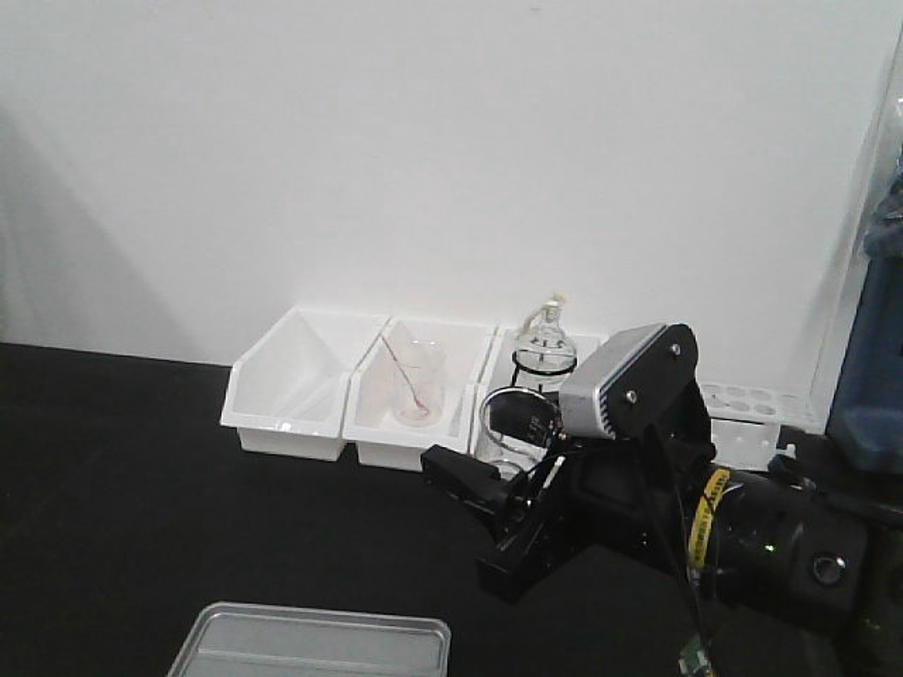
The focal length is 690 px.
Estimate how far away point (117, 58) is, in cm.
96.8
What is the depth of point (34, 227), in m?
1.109
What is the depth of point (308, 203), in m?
0.989
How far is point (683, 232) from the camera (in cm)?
89.3
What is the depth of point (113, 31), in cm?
96.0
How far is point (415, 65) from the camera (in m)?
0.882
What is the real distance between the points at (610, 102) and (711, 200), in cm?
17.8
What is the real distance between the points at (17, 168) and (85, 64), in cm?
21.5
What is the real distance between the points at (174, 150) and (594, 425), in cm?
91.9
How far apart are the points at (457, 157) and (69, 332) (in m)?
0.749
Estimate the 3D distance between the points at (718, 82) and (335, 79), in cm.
48.0
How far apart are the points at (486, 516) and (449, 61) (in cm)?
67.0
